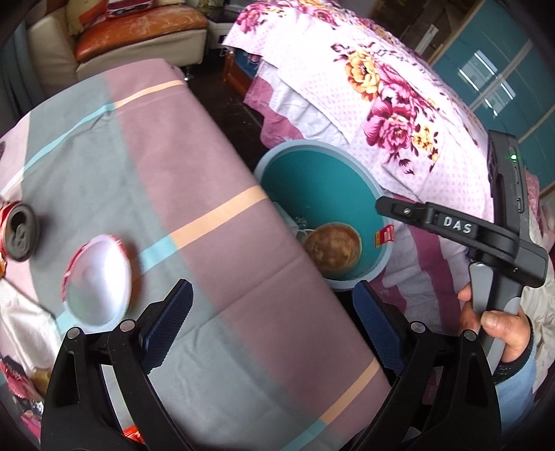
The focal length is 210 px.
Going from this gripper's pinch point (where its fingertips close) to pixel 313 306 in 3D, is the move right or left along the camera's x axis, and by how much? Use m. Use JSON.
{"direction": "right", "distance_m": 0.036}

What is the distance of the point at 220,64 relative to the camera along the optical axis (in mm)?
1043

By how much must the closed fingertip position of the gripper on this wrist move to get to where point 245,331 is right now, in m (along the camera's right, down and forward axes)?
(-0.019, 0.045, 0.017)

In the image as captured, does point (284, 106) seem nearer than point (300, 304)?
No

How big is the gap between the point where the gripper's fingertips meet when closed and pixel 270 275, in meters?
0.039

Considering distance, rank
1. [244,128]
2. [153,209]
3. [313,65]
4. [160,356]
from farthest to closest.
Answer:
[244,128] → [313,65] → [153,209] → [160,356]

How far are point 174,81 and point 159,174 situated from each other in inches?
6.75

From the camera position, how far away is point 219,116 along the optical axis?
88.3cm

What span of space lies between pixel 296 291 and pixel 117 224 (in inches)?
6.36

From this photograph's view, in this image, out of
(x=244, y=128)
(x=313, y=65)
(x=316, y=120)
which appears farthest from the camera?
(x=244, y=128)

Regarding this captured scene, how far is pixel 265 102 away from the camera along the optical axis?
0.579m

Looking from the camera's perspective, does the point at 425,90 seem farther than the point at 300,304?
Yes

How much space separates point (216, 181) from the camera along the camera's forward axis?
0.611ft

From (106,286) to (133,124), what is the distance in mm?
173

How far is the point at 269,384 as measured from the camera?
0.135 m

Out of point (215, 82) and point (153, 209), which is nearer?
point (153, 209)

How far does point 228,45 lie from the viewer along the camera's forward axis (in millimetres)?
503

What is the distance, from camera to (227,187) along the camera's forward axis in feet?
0.616

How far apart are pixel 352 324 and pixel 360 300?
95 mm

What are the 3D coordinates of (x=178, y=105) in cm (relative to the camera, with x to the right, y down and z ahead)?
(-11.0, -14.3, 20.8)

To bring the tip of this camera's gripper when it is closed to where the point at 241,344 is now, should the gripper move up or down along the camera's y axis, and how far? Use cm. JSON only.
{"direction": "down", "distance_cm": 5.4}

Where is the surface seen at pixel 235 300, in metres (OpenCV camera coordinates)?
(-0.028, 0.056, 0.154)

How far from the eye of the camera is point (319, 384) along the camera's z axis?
0.144 meters

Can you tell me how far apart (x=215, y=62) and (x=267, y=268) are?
1424mm

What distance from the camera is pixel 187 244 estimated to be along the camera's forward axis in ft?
0.519

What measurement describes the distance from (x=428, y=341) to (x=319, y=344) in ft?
0.395

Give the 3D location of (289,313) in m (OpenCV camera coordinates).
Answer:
(0.015, 0.070, 0.162)
